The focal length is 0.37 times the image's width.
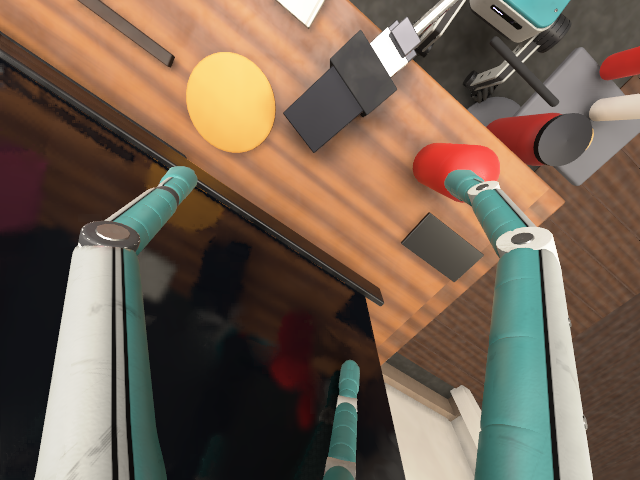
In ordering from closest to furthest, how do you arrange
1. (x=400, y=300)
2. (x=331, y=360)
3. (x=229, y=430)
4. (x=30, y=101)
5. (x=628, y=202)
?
(x=229, y=430) < (x=331, y=360) < (x=30, y=101) < (x=400, y=300) < (x=628, y=202)

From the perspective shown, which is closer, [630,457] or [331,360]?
[331,360]

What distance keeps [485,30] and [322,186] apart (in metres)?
1.18

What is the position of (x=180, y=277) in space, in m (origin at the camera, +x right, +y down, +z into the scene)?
(-0.101, 0.027, 0.185)

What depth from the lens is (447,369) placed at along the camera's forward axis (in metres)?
1.73

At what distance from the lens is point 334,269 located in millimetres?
351

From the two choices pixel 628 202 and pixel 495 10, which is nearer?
pixel 495 10

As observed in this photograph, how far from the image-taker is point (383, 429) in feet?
0.62

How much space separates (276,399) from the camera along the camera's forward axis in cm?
15.7

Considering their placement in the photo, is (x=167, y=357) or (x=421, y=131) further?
(x=421, y=131)

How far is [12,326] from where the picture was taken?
10.9 cm

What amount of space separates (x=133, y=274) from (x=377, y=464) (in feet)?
0.61

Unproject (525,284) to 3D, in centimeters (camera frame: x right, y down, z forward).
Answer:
(5.2, 1.1, 6.4)

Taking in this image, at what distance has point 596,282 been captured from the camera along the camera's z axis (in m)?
1.44

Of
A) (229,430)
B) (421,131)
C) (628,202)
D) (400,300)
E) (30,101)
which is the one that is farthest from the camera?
(628,202)

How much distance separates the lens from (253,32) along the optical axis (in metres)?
0.37

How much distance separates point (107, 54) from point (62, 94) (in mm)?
163

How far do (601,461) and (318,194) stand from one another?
332.3 cm

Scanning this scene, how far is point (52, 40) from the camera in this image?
0.38 metres

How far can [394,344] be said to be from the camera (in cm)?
57.4

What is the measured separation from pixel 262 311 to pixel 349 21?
0.40m

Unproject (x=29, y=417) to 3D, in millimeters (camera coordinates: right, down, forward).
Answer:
(-106, 65, 93)

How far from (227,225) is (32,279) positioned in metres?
0.16
